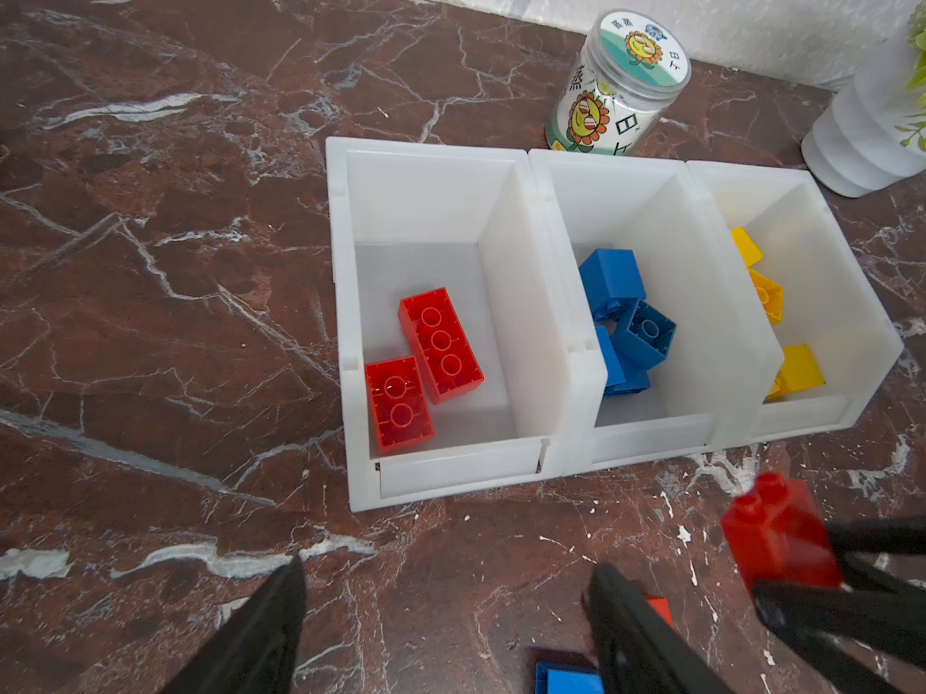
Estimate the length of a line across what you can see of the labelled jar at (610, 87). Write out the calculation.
Real size ~ 7.6 cm
Opposite edges: (573, 70), (662, 111)
Apparent size = sqrt((662 - 573)**2 + (111 - 70)**2) = 98 px
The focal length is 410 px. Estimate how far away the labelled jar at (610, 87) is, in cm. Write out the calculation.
Distance = focal length * real size / apparent size = 410 * 7.6 / 98 = 31.8 cm
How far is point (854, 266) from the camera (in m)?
0.287
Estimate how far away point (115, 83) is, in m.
0.295
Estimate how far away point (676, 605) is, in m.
0.255
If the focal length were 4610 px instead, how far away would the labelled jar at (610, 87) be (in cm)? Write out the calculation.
Distance = focal length * real size / apparent size = 4610 * 7.6 / 98 = 357.5 cm
